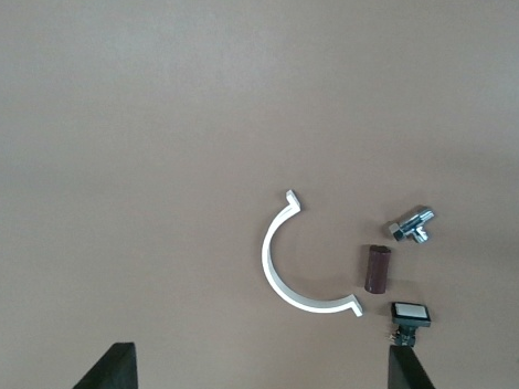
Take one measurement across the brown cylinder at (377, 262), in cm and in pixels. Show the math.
True size: about 6.6 cm
Edge pixels: (374, 293), (380, 245)
Apparent size = sqrt((380 - 374)^2 + (293 - 245)^2) = 48 px
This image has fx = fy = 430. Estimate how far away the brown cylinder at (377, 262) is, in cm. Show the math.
Distance = focal length * true size / apparent size = 430 * 6.6 / 48 = 59.1 cm
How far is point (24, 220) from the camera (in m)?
0.638
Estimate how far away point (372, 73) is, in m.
0.535
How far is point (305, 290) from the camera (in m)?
0.620
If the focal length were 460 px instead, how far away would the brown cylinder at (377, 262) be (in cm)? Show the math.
Distance = focal length * true size / apparent size = 460 * 6.6 / 48 = 63.2 cm
